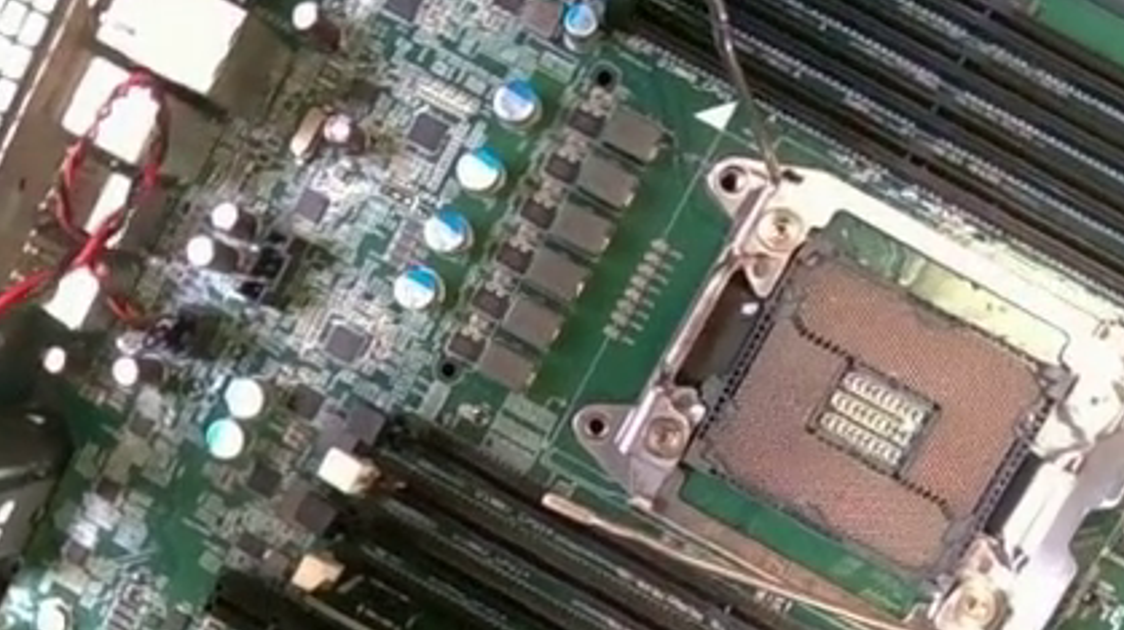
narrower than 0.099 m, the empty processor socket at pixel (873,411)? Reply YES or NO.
YES
